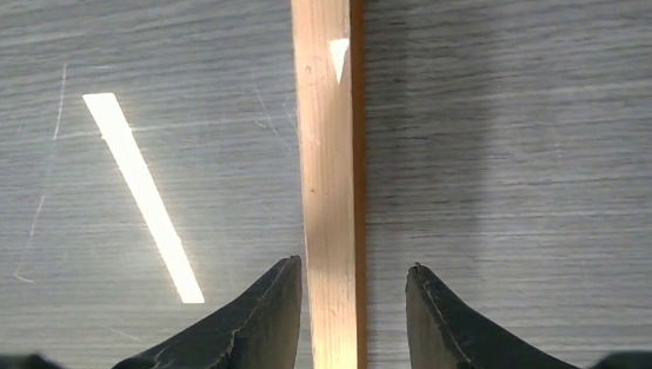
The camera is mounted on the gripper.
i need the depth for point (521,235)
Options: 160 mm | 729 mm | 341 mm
160 mm
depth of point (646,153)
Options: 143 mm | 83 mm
143 mm
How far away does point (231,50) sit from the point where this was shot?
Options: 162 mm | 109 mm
162 mm
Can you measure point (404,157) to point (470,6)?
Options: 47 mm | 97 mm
47 mm
